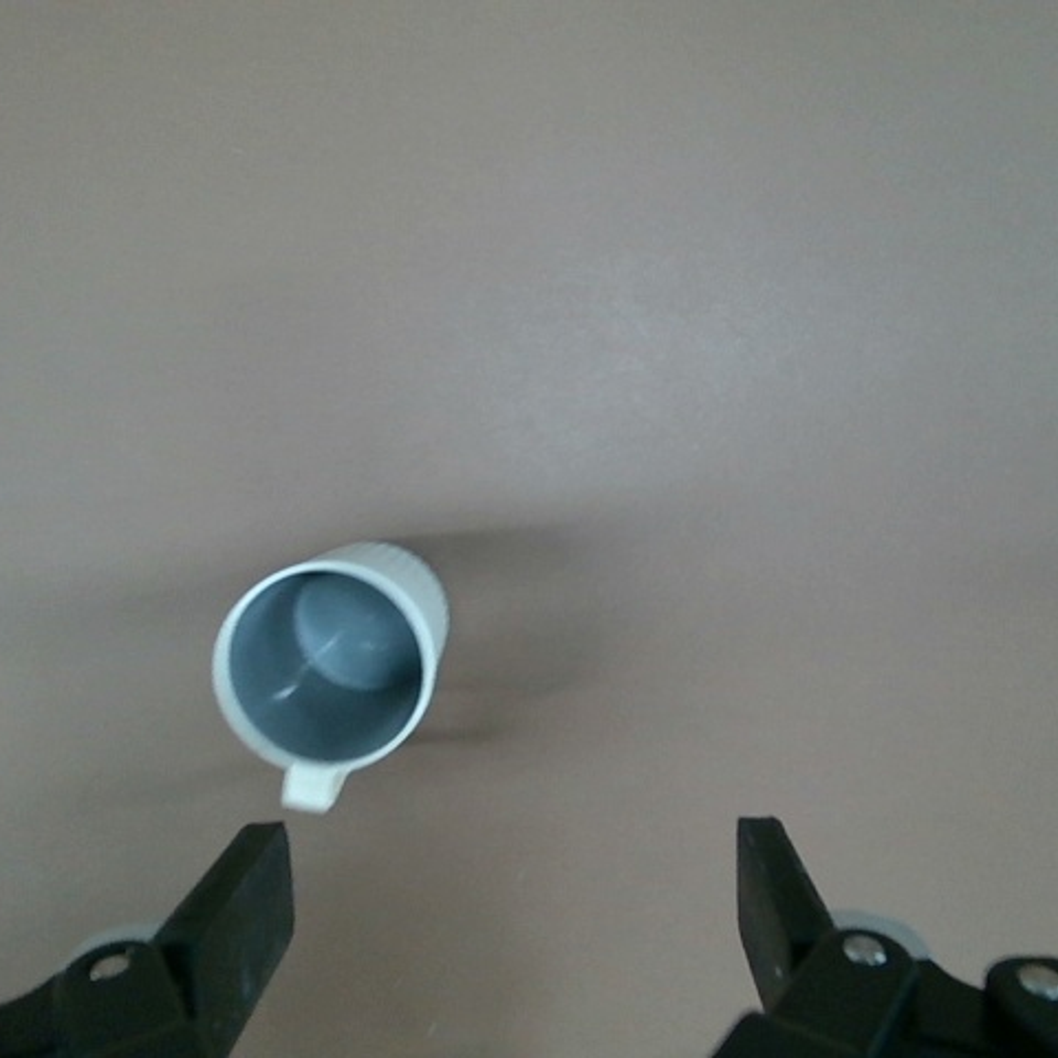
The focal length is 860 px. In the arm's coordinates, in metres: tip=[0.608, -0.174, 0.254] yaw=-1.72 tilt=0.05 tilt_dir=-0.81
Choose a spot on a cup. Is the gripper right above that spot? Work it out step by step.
Cup: pixel (327, 655)
Spot straight below the gripper: (527, 612)
Error right in the image ≈ -0.099 m
Error up in the image ≈ -0.020 m
Image right, in the arm's axes = (cos(yaw), sin(yaw)) = (cos(-1.72), sin(-1.72)) = (-0.149, -0.989)
Image up, in the arm's axes = (-sin(yaw), cos(yaw)) = (0.989, -0.149)
Move = error right * image right + error up * image up = -0.099 * (-0.149, -0.989) + (-0.020) * (0.989, -0.149) = (-0.005, 0.101) m
Goal = tip + move = (0.608, -0.174) + (-0.005, 0.101) = (0.603, -0.073) m
Length of the move = sqrt((-0.005)^2 + 0.101^2) = 0.101 m
Lined up (within 0.02 m)? 0.101 >= 0.02, so no
